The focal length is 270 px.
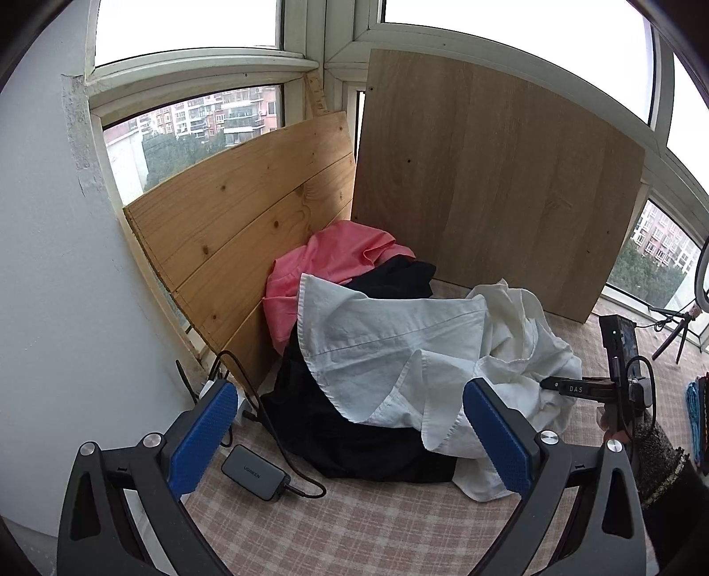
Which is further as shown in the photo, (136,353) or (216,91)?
(216,91)

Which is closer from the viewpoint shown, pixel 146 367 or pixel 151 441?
pixel 151 441

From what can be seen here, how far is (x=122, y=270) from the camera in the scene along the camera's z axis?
17.0 cm

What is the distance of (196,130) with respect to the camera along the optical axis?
249mm

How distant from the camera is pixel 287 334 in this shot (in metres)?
0.304

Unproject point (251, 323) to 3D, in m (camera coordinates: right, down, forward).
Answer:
(-0.120, 0.027, 0.311)

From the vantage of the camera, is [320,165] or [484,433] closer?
[484,433]

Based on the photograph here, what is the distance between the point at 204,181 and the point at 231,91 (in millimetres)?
185

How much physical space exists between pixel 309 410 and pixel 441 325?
0.169 metres

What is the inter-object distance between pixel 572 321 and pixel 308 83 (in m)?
0.691

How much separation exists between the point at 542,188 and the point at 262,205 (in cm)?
43.3

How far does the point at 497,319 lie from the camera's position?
29.4 cm

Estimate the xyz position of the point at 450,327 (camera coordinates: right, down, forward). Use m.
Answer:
(0.110, 0.029, 0.288)

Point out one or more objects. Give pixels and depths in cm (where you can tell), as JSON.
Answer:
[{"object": "knitted sleeve", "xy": [660, 457]}, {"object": "large flat wooden panel", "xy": [496, 177], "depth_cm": 36.7}, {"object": "checked cloth", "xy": [355, 527], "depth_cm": 22.0}]

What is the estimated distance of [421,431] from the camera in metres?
0.251

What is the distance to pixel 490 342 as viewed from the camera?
0.937ft

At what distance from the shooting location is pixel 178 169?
0.249 metres

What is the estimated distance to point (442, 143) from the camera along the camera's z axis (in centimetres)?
36.6
